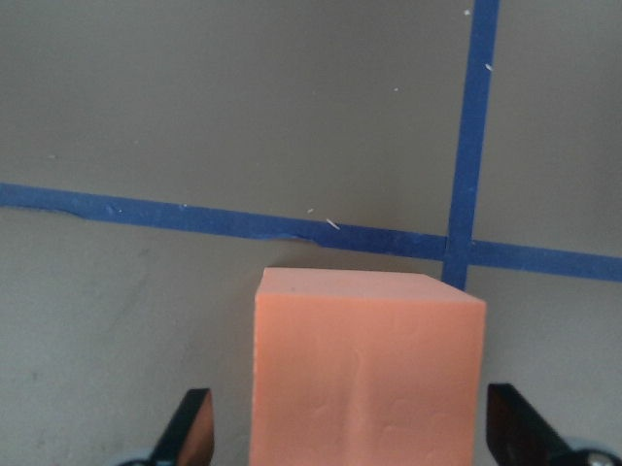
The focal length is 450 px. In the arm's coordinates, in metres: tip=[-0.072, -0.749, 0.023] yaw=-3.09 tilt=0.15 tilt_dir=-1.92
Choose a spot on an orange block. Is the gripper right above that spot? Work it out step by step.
Orange block: pixel (367, 356)
Where the gripper would land: (346, 396)
Offset right in the image ≈ 0.001 m
Offset up in the image ≈ 0.024 m
Image right, in the arm's axes = (cos(yaw), sin(yaw)) = (cos(-3.09), sin(-3.09)) = (-0.999, -0.052)
Image up, in the arm's axes = (-sin(yaw), cos(yaw)) = (0.052, -0.999)
Move = offset right * image right + offset up * image up = 0.001 * (-0.999, -0.052) + 0.024 * (0.052, -0.999) = (0.000, -0.024) m
New position = tip + move = (-0.072, -0.749) + (0.000, -0.024) = (-0.072, -0.773) m
Distance to move = sqrt(0.000^2 + (-0.024)^2) = 0.024 m
Lined up (within 0.02 m)? 0.024 >= 0.02, so no
